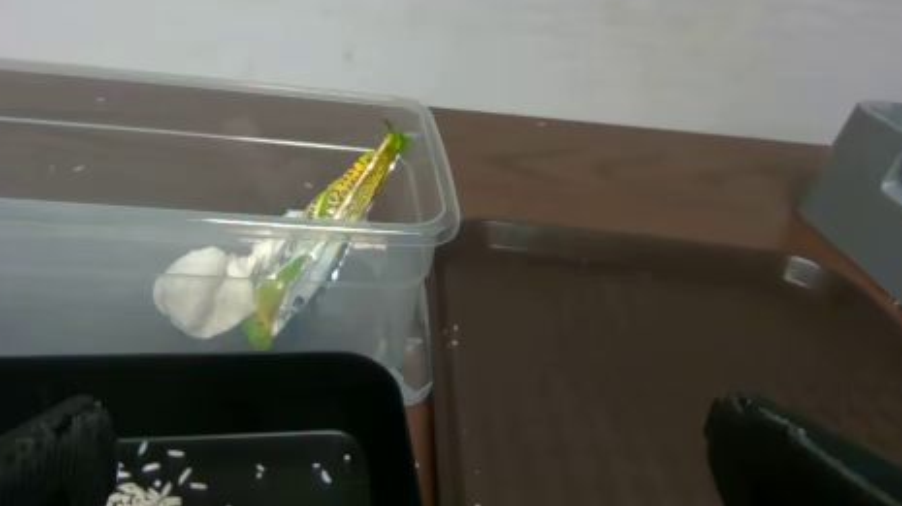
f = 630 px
[request] How far apart sideways are the gripper tips and the shiny foil-like wrapper located at column 336, row 204, and in what direction?
A: right: 3.8 cm
B: left: 3.8 cm
[reply] B: left: 3.8 cm
[request] Is the shiny foil-like wrapper located at column 336, row 204 still farther away than 11 cm along the line the tool tip is pointing?
A: Yes
B: No
[reply] A: Yes
